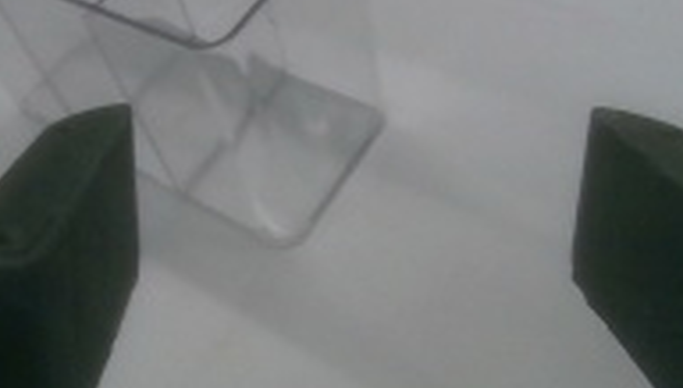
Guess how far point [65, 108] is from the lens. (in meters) 0.245 m.
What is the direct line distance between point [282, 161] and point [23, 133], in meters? 0.121 m
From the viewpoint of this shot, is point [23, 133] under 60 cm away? yes
